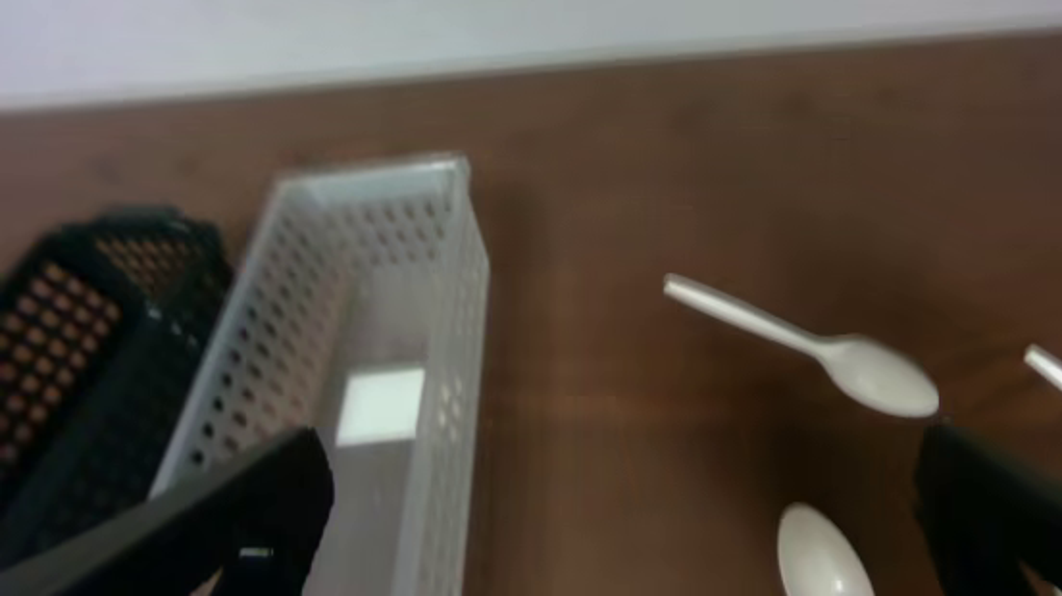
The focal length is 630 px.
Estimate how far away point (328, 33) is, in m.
0.568
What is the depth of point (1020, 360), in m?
0.344
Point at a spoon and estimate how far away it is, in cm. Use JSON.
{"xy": [882, 381], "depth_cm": 34.4}
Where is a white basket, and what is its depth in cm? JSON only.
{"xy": [356, 300], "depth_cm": 42.6}
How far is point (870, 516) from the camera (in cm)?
30.5
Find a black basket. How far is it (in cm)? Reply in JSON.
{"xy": [112, 295], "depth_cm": 40.2}
